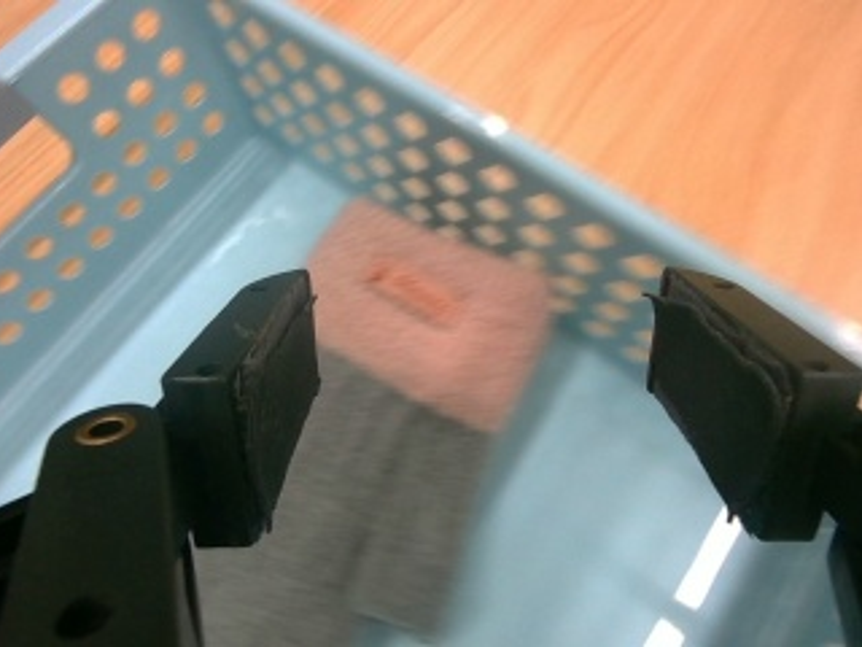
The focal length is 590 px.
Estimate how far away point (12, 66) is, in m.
0.160
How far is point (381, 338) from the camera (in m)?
0.181
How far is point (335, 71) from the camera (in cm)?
17.2
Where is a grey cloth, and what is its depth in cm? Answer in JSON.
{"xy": [356, 553], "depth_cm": 16.9}
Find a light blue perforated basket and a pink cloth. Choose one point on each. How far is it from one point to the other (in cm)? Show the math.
Light blue perforated basket: at (235, 119), depth ≈ 22.9 cm
Pink cloth: at (432, 311), depth ≈ 18.3 cm
Difference in the image plane ≈ 10.9 cm
Depth difference = 22.9 − 18.3 = 4.6 cm
Total distance = √(difference in the image plane² + depth difference²) = √(10.9² + 4.6²) = 11.8 cm
